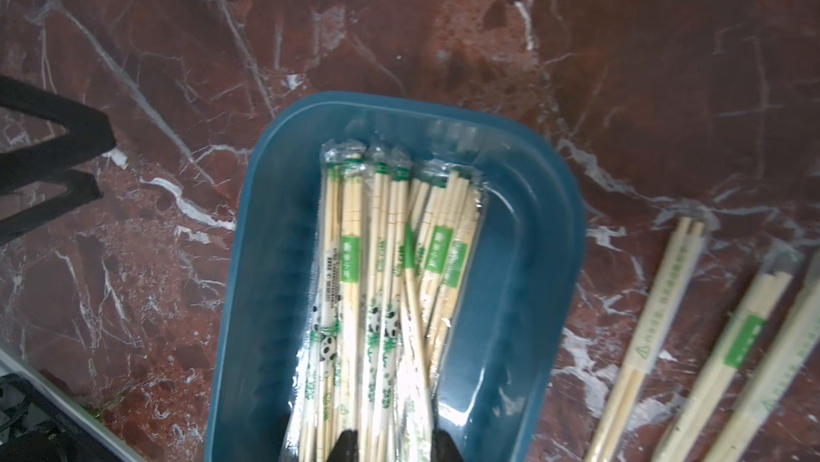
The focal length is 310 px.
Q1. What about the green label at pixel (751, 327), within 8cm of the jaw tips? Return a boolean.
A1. false

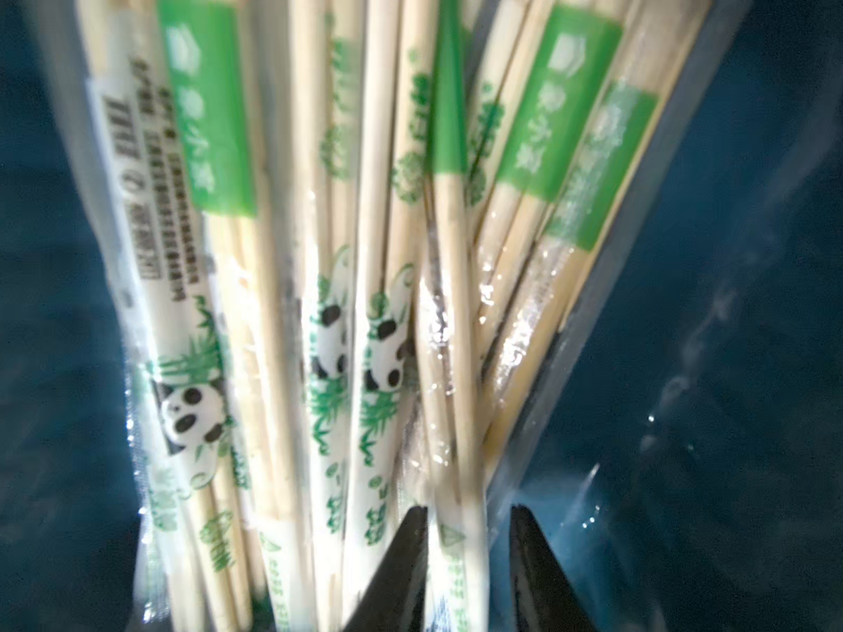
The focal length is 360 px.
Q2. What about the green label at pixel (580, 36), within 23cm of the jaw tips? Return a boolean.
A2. true

